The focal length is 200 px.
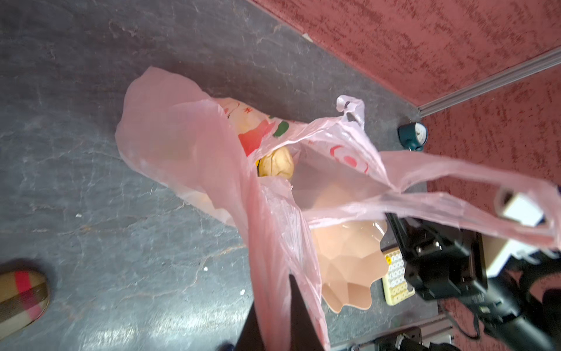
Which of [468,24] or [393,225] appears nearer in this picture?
[393,225]

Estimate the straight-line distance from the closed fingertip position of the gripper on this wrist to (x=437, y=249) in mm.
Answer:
210

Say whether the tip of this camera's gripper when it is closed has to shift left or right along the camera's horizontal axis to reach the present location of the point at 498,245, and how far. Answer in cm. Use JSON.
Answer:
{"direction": "right", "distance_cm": 21.9}

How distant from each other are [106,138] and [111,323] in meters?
0.24

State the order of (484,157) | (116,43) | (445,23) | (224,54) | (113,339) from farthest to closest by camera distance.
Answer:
(484,157) > (445,23) > (224,54) > (116,43) > (113,339)

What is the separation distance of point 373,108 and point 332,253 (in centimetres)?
46.3

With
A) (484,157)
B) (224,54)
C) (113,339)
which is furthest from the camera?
(484,157)

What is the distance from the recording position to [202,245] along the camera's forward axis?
1.109 ft

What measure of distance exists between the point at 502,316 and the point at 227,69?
0.52 metres

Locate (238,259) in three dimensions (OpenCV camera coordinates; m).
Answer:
(-0.074, 0.146, 0.364)

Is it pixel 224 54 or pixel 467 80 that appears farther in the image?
pixel 467 80

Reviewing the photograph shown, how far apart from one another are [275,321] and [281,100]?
1.503ft

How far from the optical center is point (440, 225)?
0.21 meters

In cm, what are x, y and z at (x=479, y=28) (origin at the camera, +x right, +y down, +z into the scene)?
(52.9, -35.9, 51.8)

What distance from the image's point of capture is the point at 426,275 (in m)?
0.22

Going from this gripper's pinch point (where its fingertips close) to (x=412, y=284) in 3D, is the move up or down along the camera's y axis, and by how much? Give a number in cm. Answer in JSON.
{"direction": "down", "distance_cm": 6.7}

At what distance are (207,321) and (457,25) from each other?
849 millimetres

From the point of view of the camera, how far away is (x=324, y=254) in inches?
17.78

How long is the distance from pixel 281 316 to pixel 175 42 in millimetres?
453

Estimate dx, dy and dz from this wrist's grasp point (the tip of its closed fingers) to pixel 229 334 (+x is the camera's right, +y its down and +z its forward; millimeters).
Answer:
(-82, 204, 242)

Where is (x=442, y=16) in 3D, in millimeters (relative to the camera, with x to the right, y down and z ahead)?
(415, -371, 496)

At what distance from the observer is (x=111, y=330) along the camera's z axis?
0.875ft

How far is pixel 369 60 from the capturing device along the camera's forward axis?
0.64 m

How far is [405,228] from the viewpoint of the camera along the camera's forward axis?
246 mm

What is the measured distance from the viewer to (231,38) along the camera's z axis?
1.412 ft

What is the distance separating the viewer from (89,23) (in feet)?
1.01

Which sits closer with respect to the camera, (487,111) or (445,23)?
(445,23)
